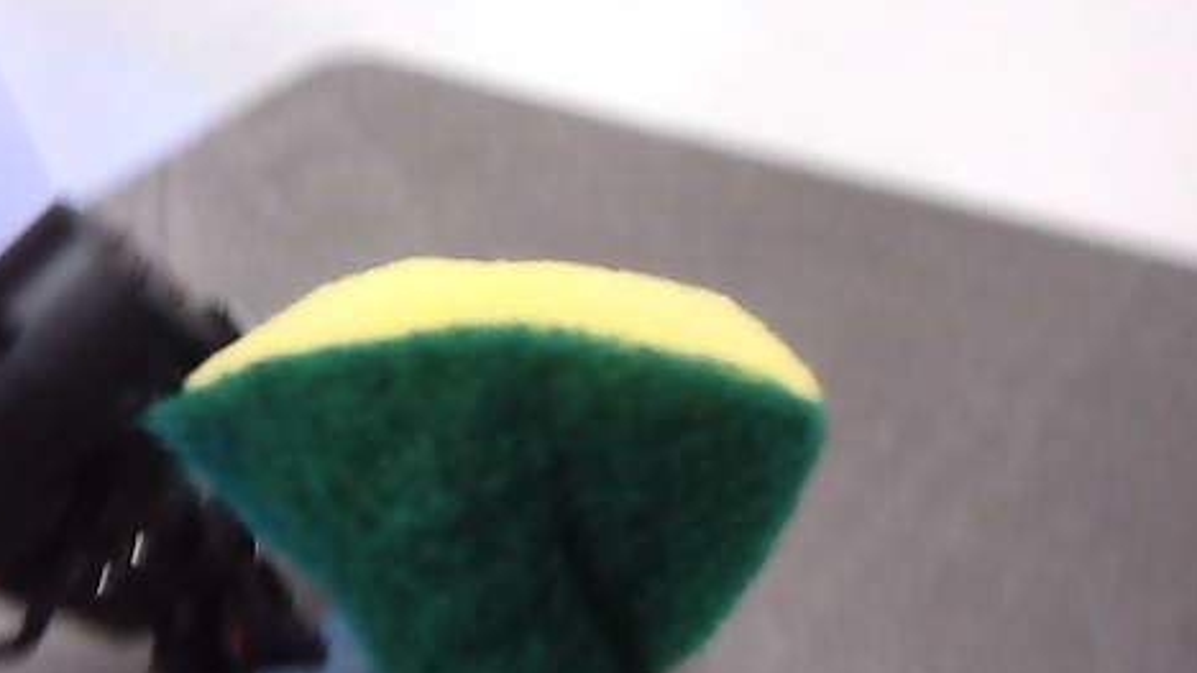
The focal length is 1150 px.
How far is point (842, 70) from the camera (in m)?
0.759
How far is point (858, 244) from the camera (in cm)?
74.1
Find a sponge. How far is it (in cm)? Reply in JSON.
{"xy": [530, 467], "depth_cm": 8.8}
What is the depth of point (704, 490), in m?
0.093
